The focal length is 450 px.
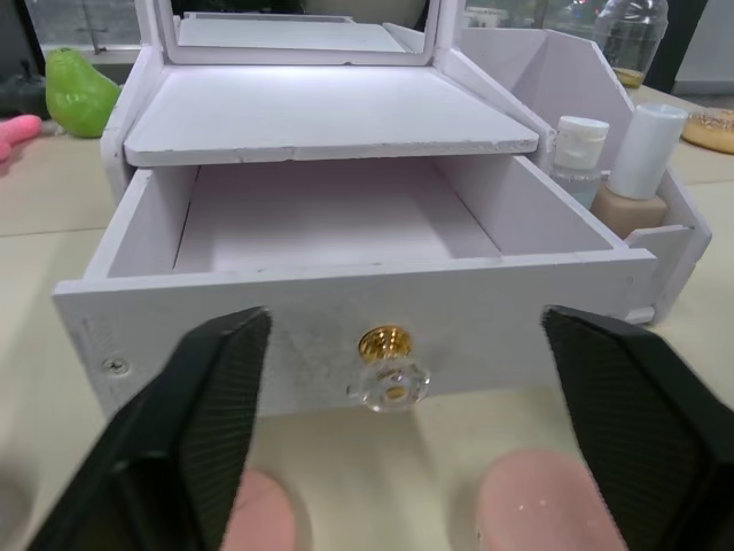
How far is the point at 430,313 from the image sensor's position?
0.119 meters

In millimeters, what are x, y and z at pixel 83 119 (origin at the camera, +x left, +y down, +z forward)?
(293, -160, 459)

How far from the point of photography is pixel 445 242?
0.195 meters

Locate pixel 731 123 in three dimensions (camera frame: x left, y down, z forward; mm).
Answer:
(-425, -178, 519)

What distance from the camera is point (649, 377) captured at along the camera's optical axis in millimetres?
66

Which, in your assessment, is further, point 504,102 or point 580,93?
point 580,93

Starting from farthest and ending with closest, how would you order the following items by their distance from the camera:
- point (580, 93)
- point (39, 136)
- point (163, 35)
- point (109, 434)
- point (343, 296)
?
point (39, 136), point (580, 93), point (163, 35), point (343, 296), point (109, 434)

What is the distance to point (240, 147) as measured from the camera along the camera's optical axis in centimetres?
15.5

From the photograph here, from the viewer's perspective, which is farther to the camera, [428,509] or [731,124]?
[731,124]

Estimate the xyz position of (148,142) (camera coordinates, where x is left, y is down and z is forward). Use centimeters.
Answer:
(7.5, -4.6, 15.4)

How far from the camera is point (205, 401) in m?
0.064

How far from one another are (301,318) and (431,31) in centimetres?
21.4

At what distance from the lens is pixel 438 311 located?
0.119 metres

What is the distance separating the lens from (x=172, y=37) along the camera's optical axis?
23.8 cm

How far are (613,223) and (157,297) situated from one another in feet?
0.770

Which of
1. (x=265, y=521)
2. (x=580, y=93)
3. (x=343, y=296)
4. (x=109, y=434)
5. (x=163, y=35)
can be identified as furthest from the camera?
(x=580, y=93)

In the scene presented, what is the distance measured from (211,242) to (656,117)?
0.220m

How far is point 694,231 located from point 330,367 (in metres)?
0.224

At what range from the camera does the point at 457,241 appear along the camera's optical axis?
19.7 cm

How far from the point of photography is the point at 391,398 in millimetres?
118

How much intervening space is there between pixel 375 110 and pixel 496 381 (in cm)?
12.3

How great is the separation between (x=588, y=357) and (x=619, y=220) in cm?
19.4

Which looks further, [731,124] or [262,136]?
[731,124]
